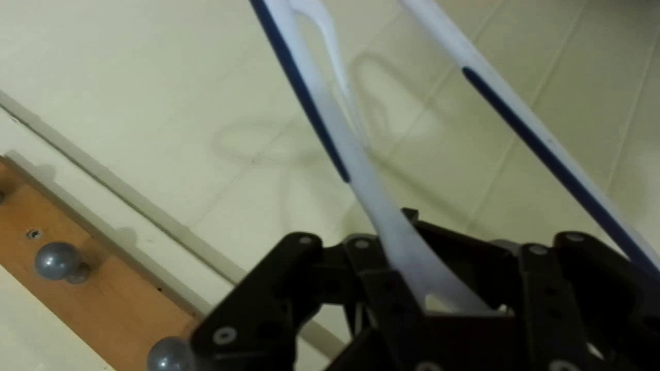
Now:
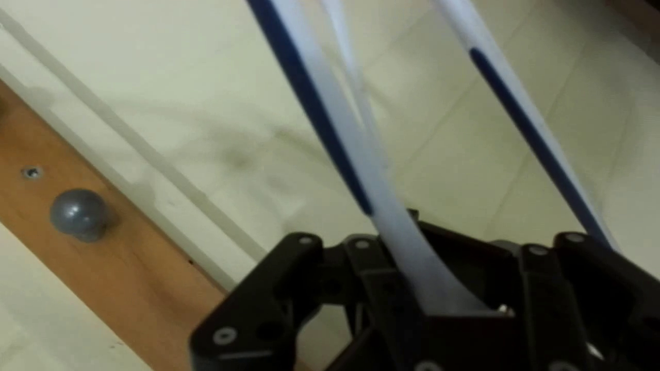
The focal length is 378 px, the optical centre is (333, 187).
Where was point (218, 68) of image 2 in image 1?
[197, 115]
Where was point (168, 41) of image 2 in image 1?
[154, 102]
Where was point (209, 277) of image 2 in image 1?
[177, 300]
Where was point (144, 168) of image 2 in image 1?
[128, 215]
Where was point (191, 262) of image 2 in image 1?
[160, 289]
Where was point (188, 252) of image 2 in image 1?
[165, 281]
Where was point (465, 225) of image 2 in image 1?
[449, 216]
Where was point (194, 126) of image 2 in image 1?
[178, 170]
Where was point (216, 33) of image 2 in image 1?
[195, 85]
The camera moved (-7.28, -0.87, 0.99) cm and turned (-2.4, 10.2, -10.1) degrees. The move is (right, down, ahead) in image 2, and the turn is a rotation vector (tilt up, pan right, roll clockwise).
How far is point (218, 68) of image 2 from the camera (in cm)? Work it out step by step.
Match in image 1: (197, 115)
Lens distortion: small
Without the rotation = (197, 115) rotated by (2.4, -10.2, 10.1) degrees = (132, 60)
Shift in x = 132 - 218 = -86 px
Pixels from centre = 132 - 333 = -201 px
Depth = (focal length × move right - pixels from centre × move ahead) / shift = (378 × (-7.28) - (-201) × 0.99) / (-86) = (-2751.84 - (-198.99)) / (-86) = -2552.85 / (-86) = 29.7 cm
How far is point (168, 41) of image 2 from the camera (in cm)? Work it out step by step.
Match in image 1: (154, 102)
Lens distortion: small
Without the rotation = (154, 102) rotated by (2.4, -10.2, 10.1) degrees = (83, 35)
Shift in x = 83 - 168 = -85 px
Pixels from centre = 83 - 333 = -250 px
Depth = (focal length × move right - pixels from centre × move ahead) / shift = (378 × (-7.28) - (-250) × 0.99) / (-85) = (-2751.84 - (-247.5)) / (-85) = -2504.34 / (-85) = 29.5 cm
